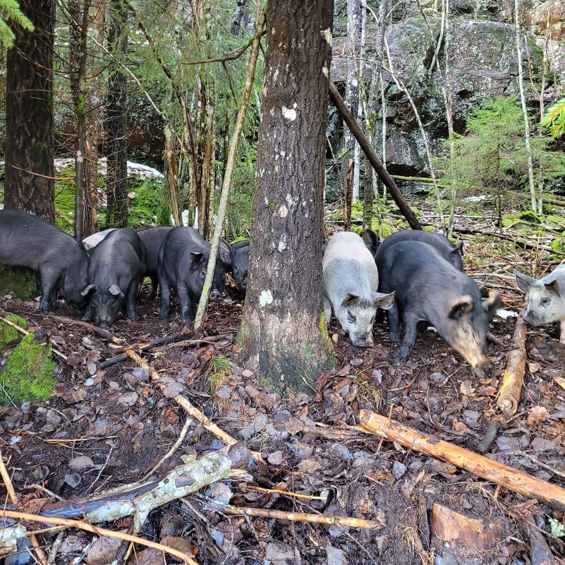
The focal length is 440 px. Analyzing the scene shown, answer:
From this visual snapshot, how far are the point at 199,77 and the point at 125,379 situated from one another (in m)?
4.46

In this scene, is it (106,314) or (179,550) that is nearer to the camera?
(179,550)

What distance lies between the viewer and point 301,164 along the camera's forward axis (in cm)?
389

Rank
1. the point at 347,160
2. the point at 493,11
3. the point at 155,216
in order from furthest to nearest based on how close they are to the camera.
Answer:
the point at 493,11 > the point at 155,216 > the point at 347,160

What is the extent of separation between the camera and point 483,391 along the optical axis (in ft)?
13.5

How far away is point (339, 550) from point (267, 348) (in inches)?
70.5

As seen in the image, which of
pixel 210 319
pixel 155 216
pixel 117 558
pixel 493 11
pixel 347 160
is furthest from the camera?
pixel 493 11

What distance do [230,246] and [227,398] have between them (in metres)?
4.10

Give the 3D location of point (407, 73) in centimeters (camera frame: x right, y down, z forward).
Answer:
(444, -742, 1579)

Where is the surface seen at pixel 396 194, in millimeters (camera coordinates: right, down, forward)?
(1658, -1276, 6461)

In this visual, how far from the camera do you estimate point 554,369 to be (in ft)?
14.5

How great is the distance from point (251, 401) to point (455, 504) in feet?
5.68

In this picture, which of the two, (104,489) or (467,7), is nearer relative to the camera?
(104,489)

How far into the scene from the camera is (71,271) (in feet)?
20.9

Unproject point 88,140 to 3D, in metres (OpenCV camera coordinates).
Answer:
(-3.76, -2.75, 8.62)

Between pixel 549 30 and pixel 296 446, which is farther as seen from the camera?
pixel 549 30

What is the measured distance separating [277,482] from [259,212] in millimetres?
2249

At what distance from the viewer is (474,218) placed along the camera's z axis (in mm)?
11398

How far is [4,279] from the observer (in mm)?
5949

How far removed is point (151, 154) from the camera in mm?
15320

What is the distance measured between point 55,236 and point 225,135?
136 inches

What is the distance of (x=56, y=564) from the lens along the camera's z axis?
100 inches

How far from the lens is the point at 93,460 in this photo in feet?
11.0
